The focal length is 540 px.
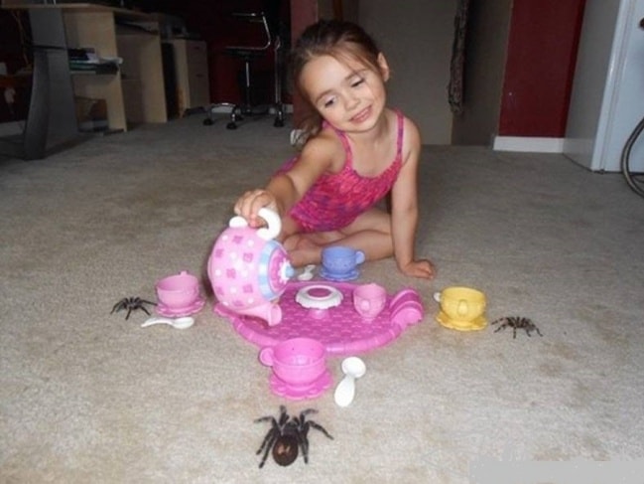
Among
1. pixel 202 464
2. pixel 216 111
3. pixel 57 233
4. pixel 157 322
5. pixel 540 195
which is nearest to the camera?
pixel 202 464

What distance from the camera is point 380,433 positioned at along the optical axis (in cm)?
62

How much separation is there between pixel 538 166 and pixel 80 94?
247 cm

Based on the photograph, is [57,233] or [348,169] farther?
[57,233]

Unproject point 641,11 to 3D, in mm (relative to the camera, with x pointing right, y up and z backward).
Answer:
(1114, 803, -1898)

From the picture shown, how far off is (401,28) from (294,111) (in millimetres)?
2291

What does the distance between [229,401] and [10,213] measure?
1107mm

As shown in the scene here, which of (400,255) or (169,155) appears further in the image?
(169,155)

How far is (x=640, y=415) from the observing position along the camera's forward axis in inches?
26.0

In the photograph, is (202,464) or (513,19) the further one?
(513,19)

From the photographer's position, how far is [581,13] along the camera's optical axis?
2.31 m

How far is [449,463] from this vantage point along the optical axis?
0.58 metres

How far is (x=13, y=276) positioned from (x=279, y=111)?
2.41 m

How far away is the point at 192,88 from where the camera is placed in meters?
3.92

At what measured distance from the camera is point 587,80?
7.17 ft

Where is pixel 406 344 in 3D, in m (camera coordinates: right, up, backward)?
(0.13, -0.15, -0.81)

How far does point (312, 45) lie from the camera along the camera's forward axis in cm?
93

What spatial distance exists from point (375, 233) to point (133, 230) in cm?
60

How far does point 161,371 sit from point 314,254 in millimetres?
472

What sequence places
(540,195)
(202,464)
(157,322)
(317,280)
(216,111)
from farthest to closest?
(216,111), (540,195), (317,280), (157,322), (202,464)

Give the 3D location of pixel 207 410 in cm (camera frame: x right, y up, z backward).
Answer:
(-14, -20, -66)

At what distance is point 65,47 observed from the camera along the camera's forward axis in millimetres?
2626

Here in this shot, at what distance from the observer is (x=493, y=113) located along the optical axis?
2.64 m
